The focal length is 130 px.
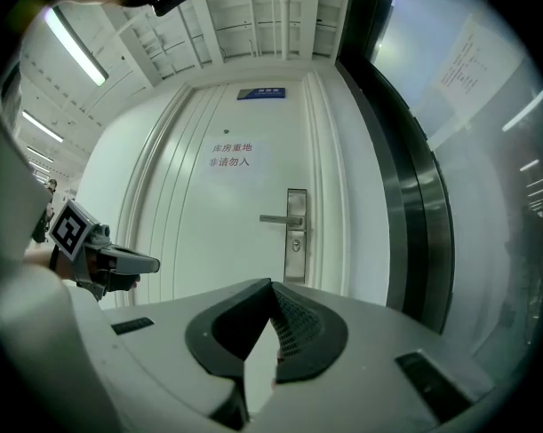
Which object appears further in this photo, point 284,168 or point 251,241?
point 284,168

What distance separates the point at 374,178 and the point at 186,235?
796mm

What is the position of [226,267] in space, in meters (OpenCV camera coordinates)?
(-0.163, 0.183, 0.452)

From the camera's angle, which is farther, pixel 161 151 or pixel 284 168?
pixel 161 151

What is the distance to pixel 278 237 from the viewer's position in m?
0.463

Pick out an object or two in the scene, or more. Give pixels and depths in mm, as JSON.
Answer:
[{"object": "metal lever", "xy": [278, 219], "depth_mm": 405}, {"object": "small round cylinder", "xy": [296, 245], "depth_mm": 445}]

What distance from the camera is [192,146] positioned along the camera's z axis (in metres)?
0.577

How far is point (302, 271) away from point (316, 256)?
0.070 metres

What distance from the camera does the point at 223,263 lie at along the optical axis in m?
0.456

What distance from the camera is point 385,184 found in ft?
1.439

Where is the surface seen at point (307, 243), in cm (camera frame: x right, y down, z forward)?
(12.1, 9.3, 44.4)

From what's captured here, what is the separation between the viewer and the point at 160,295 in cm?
43.6

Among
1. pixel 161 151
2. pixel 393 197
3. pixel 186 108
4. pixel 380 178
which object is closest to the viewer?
pixel 393 197

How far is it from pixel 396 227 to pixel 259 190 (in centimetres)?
54.2

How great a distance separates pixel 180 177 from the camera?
54.2 centimetres

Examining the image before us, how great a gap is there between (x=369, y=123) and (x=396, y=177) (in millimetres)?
331

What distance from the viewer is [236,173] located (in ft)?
1.723

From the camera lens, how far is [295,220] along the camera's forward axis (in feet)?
1.326
